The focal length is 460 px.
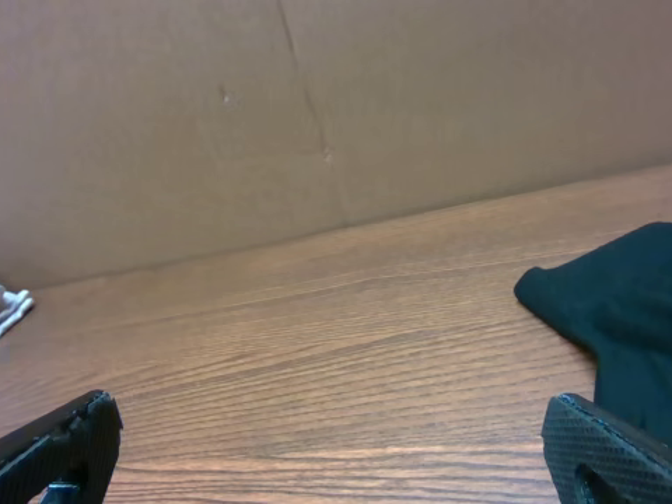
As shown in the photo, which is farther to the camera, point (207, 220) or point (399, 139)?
point (207, 220)

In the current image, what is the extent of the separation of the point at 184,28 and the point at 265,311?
13.49 inches

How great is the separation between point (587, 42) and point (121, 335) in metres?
0.637

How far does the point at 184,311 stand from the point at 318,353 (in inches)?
9.05

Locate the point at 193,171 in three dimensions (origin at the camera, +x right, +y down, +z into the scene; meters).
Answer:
(-0.197, -0.112, 0.628)

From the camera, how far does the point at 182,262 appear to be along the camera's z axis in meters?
0.713

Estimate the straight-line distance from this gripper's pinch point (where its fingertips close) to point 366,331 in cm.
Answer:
33.6

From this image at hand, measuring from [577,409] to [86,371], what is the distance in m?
0.538

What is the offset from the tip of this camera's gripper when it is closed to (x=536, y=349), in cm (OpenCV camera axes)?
(15.4, 3.9, 25.1)

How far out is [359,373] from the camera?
14.91 inches

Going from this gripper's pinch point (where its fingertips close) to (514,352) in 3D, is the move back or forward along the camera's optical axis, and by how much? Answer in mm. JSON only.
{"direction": "forward", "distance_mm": 254}

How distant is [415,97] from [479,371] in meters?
0.342

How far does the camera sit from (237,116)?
1.896 feet

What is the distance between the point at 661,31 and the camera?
482 mm

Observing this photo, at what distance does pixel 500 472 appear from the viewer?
268mm

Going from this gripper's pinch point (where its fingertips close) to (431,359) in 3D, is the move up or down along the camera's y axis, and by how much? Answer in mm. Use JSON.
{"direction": "down", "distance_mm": 52}

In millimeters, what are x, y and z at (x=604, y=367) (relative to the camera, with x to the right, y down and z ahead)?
(180, 77, 305)

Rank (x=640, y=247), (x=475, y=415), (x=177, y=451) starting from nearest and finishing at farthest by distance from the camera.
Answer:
(x=475, y=415)
(x=177, y=451)
(x=640, y=247)

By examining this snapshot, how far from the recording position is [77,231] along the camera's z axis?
708 millimetres

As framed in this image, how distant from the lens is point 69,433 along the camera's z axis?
7.7 centimetres

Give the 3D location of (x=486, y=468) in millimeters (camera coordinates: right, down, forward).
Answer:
(90, 130, 273)

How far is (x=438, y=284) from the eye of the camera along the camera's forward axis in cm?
46.0

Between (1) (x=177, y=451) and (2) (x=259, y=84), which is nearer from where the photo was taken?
(1) (x=177, y=451)

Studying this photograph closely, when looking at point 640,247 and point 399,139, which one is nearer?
point 640,247

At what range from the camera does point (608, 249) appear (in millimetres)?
414

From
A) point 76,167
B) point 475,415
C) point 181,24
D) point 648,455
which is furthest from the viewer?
point 76,167

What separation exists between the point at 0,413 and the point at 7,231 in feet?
1.208
